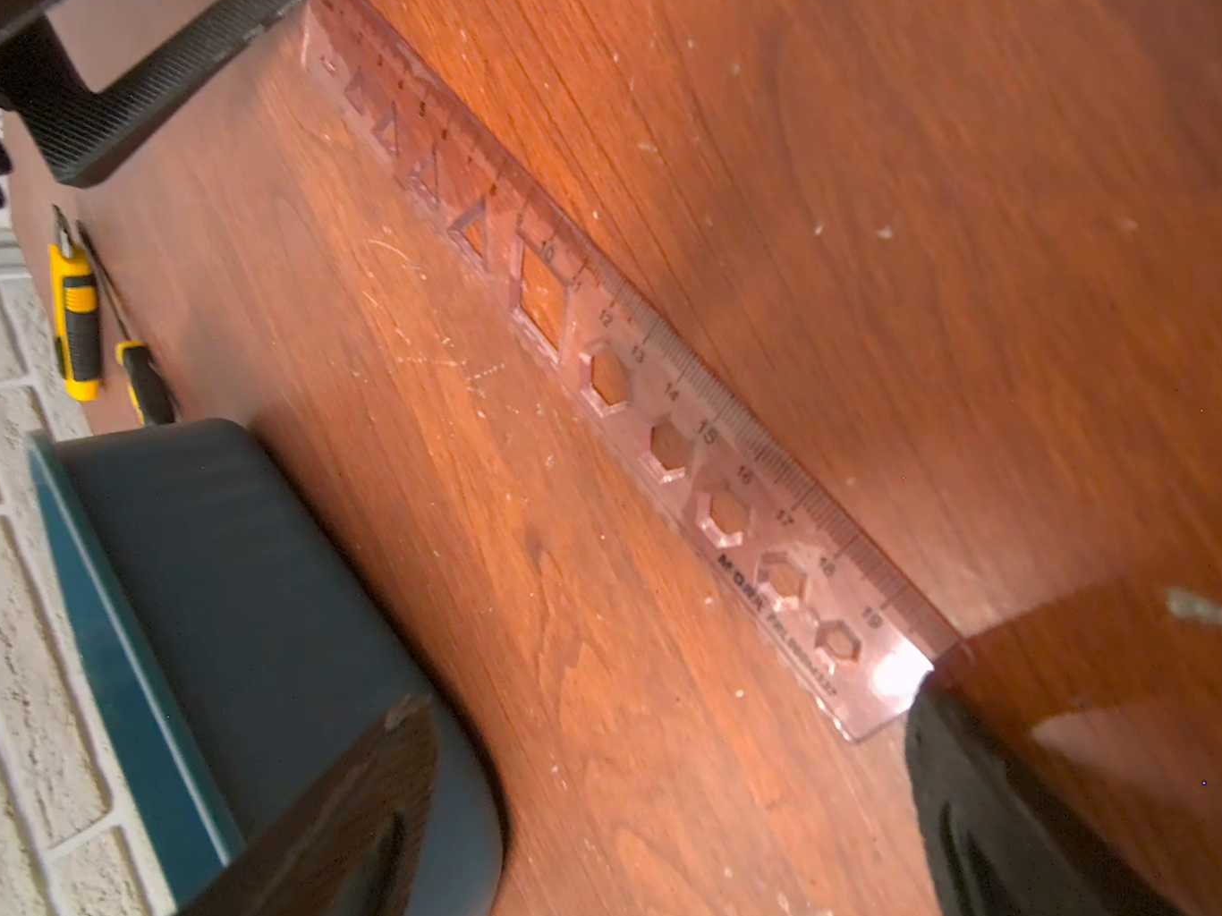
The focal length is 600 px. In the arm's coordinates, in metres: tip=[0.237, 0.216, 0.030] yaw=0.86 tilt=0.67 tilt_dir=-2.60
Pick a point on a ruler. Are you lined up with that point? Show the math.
Ruler: at (852, 629)
Where the gripper would land if it went straight down: (764, 657)
Error right in the picture: about 0.017 m
Error up in the picture: about 0.013 m
Picture right, in the arm's axes = (cos(yaw), sin(yaw)) = (cos(0.86), sin(0.86)) = (0.652, 0.758)
Picture up, in the arm's axes = (-sin(yaw), cos(yaw)) = (-0.758, 0.652)
Move = error right * picture right + error up * picture up = 0.017 * (0.652, 0.758) + 0.013 * (-0.758, 0.652) = (0.001, 0.021) m
New position = tip + move = (0.237, 0.216) + (0.001, 0.021) = (0.238, 0.237) m
Distance to move = sqrt(0.001^2 + 0.021^2) = 0.021 m
Lined up (within 0.02 m)? 0.021 >= 0.02, so no
